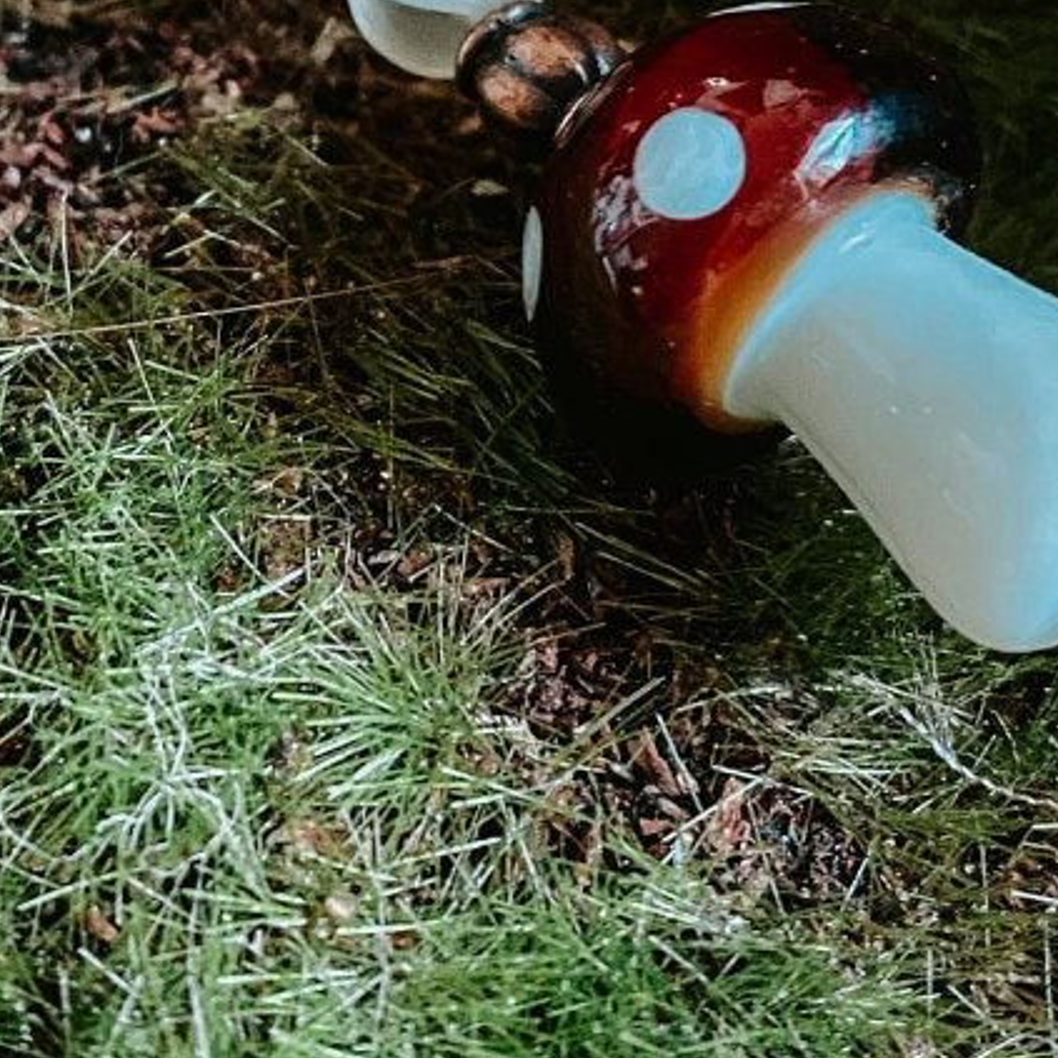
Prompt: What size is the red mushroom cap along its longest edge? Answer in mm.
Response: 15 mm

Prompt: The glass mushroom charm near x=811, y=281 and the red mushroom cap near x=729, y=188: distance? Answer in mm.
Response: 4 mm

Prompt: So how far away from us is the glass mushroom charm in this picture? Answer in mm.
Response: 160 mm

